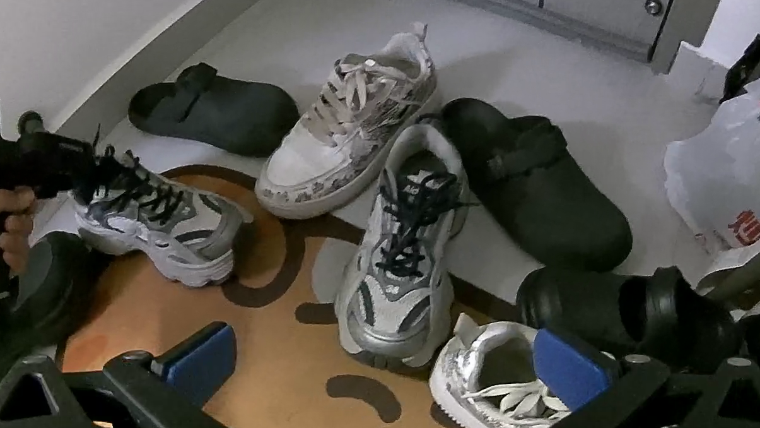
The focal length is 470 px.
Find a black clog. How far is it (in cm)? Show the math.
Position in the image: (533, 182)
Edges: (491, 215), (571, 155)
Size in the image = sqrt((571 - 491)^2 + (215 - 155)^2) = 100 px
Real size: about 11.3 cm
Depth = focal length * real size / size in the image = 470 * 11.3 / 100 = 53.1 cm
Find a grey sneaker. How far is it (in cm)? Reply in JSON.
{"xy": [405, 245], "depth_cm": 41.3}
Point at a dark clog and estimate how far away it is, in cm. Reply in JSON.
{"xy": [212, 108], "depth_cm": 57.4}
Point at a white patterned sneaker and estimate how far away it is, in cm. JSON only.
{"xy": [350, 137], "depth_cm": 53.5}
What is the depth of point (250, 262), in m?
0.524
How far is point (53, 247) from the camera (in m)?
0.455
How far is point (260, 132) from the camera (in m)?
0.573
